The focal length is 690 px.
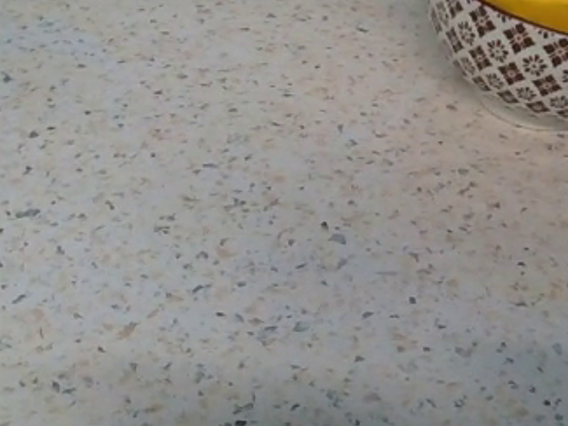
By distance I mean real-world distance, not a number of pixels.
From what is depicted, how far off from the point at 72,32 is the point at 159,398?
17.8 centimetres

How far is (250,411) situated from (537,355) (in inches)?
3.28

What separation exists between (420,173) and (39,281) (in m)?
0.130

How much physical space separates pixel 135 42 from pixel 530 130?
164 millimetres

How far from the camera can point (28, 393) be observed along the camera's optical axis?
0.186m

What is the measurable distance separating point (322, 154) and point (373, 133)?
0.022 meters

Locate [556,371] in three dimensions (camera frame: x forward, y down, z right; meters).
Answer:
(0.188, 0.045, 0.078)

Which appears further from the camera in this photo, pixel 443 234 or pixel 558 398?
pixel 443 234

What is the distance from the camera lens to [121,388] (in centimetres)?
18.6

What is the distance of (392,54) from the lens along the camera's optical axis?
0.287m

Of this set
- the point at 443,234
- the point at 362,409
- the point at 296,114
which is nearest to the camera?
the point at 362,409

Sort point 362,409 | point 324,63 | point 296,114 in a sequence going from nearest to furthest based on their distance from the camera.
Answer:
1. point 362,409
2. point 296,114
3. point 324,63

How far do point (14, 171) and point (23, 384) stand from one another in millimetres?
84

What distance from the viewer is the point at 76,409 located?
0.182m

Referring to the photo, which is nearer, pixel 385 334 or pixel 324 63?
pixel 385 334

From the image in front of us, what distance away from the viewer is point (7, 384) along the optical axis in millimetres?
187

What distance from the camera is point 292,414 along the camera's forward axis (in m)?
0.180

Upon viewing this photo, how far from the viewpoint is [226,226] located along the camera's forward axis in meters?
0.225

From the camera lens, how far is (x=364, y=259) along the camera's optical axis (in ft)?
0.706

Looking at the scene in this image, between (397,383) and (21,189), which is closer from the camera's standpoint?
(397,383)

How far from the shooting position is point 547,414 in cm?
17.9

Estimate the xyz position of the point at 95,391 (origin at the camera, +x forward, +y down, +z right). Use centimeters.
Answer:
(18.6, 4.8, -5.1)

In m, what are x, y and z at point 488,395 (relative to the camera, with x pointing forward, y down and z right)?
(0.183, 0.050, 0.056)
